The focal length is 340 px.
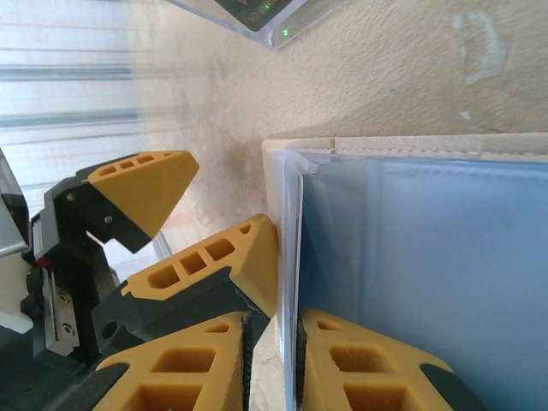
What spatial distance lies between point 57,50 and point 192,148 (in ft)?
1.36

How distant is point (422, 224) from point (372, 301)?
0.03 metres

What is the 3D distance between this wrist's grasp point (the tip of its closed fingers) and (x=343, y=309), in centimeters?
3.2

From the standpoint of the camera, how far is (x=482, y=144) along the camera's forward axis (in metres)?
0.07

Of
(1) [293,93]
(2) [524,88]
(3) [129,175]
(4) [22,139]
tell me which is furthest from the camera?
(4) [22,139]

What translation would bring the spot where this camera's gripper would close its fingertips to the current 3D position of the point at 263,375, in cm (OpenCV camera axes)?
(-0.6, 7.8, 12.4)

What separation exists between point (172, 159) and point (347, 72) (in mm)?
146

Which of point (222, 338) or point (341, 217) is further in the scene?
point (341, 217)

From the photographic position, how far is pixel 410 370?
0.201ft

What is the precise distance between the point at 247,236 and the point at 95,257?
0.10m

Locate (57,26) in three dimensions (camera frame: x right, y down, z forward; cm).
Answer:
(-32.7, -27.0, 51.0)

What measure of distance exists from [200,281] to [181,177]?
121 mm

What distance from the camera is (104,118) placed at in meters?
0.58

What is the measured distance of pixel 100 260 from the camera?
18.4 centimetres

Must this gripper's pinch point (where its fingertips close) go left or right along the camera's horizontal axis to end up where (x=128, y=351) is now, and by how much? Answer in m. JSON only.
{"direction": "left", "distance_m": 0.030}

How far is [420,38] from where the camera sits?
0.07 meters

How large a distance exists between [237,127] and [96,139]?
1.670 feet

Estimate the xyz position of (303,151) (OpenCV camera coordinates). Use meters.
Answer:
(0.012, -0.019, 0.124)

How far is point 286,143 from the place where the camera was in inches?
5.35

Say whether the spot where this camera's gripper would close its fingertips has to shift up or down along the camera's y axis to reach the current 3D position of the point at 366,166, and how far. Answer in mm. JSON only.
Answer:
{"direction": "up", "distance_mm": 44}

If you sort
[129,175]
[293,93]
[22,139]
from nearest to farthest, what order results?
[293,93], [129,175], [22,139]

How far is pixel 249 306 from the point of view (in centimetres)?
12.8

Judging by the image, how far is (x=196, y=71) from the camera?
227mm

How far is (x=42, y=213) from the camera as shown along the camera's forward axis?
0.600 feet

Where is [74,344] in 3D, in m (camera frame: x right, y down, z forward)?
(-0.075, 0.054, 0.128)

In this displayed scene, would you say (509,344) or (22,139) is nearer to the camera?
(509,344)

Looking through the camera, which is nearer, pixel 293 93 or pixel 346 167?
pixel 346 167
